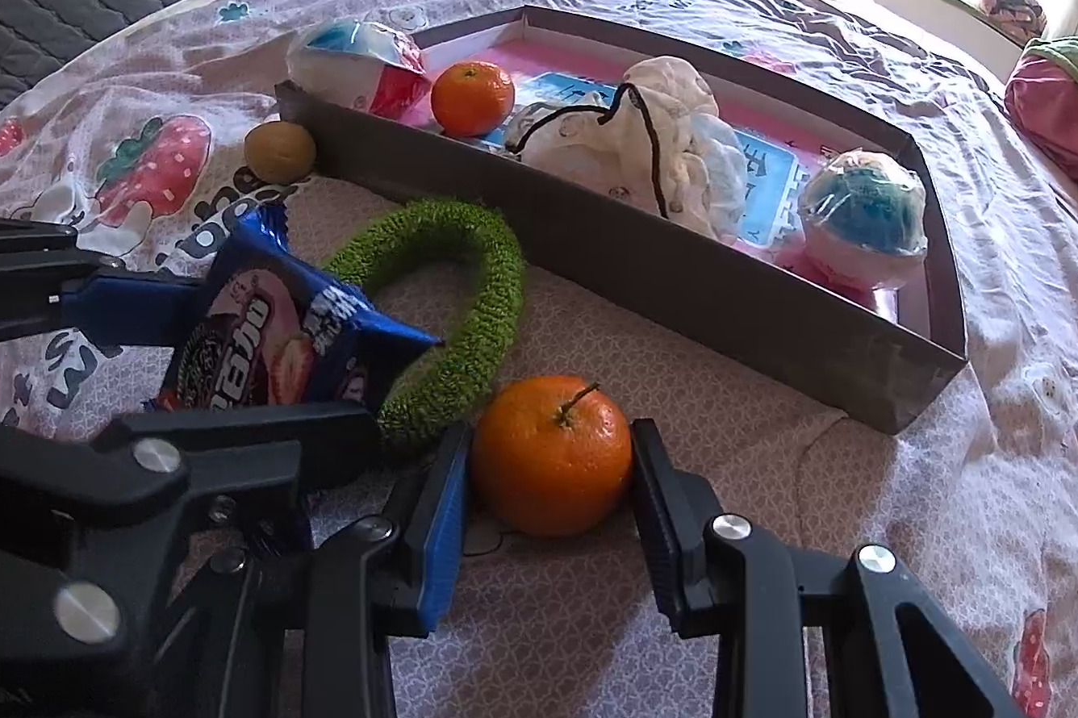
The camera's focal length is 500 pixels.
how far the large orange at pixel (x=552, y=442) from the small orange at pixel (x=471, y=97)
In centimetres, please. About 17 centimetres, straight-line.
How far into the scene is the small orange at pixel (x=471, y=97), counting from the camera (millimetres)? I'd say 208 millimetres.
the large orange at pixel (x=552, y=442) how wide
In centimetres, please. Just about 3 centimetres.
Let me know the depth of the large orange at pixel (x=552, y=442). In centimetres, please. Looks like 10 centimetres.
